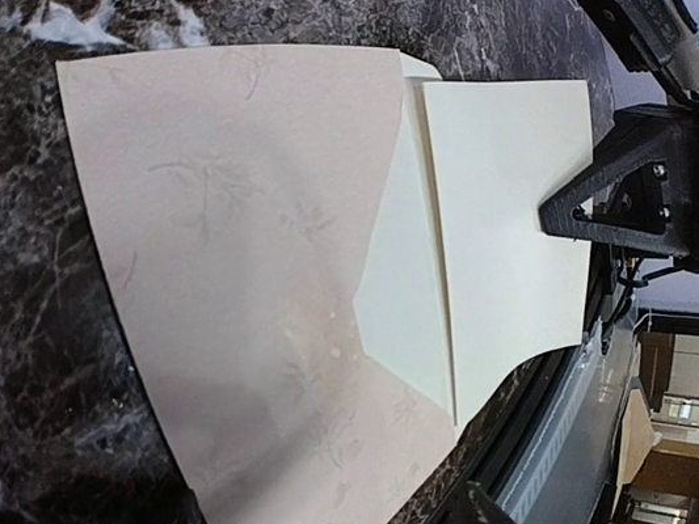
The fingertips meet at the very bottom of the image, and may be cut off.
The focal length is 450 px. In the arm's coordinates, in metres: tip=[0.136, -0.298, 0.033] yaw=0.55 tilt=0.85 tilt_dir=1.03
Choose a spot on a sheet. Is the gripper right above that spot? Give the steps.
Sheet: pixel (509, 142)
Spot straight below the gripper: (265, 476)
Gap right in the image ≈ 0.123 m
Gap up in the image ≈ 0.103 m
Image right, in the arm's axes = (cos(yaw), sin(yaw)) = (cos(0.55), sin(0.55)) = (0.853, 0.523)
Image up, in the arm's axes = (-sin(yaw), cos(yaw)) = (-0.523, 0.853)
Move = gap right × image right + gap up × image up = 0.123 × (0.853, 0.523) + 0.103 × (-0.523, 0.853) = (0.051, 0.152) m
Target = tip + move = (0.136, -0.298) + (0.051, 0.152) = (0.187, -0.146) m
Distance to move = √(0.051² + 0.152²) = 0.160 m
Lined up (within 0.02 m)? 0.160 ≥ 0.02, so no
